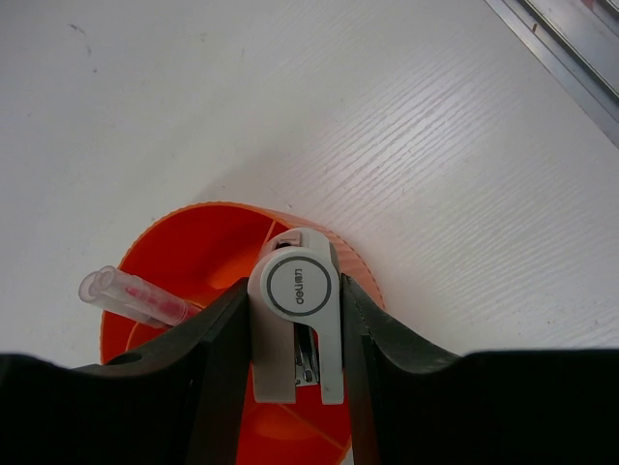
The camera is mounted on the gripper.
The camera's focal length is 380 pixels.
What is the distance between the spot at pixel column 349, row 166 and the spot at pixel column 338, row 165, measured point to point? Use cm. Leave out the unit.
0.8
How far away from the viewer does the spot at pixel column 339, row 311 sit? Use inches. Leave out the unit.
4.9
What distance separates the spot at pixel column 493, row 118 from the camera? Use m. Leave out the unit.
0.231
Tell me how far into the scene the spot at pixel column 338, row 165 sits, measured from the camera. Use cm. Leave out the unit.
26.3
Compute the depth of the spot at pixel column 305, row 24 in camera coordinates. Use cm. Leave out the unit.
27.5
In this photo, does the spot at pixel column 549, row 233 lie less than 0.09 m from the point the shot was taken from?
no
